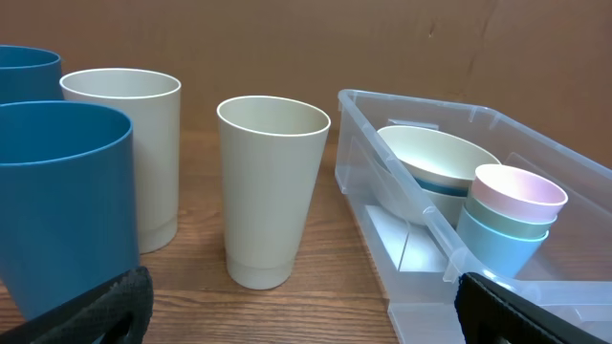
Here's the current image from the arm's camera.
The lateral shift required before the jaws line up with the bowl near (507, 225) is one hundred eighty millimetres to the right.
For the fingertips to be even with the bowl near (507, 225), the arm must advance one hundred fifty-eight millimetres.
Of the pink cup and the container near (422, 254), the fingers are closer to the container.
